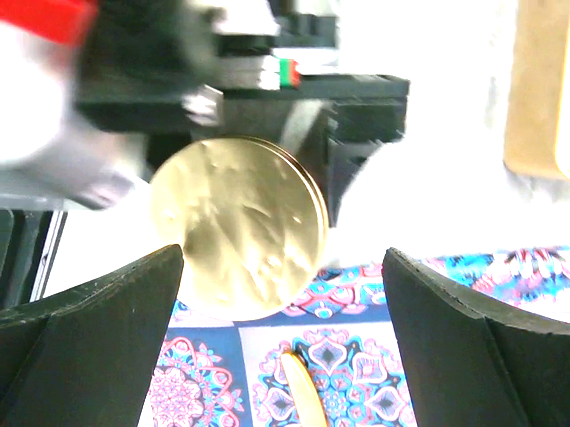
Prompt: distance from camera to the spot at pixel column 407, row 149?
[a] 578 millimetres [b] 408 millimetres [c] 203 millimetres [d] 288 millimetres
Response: c

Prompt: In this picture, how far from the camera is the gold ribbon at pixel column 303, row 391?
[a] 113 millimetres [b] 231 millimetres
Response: b

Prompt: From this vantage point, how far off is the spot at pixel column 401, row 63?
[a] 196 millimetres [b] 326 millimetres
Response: a

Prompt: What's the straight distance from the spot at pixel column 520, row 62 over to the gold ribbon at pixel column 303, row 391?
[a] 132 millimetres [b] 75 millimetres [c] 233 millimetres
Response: c

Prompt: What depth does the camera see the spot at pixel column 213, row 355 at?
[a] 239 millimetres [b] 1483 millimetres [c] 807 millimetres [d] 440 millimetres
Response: a

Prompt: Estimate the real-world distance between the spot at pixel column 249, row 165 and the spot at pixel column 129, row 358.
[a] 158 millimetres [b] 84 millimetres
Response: b

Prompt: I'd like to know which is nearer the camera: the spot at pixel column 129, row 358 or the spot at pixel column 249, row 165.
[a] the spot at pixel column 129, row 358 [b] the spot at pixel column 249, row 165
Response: a

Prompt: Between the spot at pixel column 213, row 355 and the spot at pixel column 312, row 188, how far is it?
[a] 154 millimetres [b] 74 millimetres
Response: a

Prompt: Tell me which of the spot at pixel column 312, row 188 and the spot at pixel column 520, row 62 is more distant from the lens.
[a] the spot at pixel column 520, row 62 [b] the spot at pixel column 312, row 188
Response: a

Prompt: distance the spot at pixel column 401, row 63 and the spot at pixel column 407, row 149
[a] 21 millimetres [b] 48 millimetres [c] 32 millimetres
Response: b

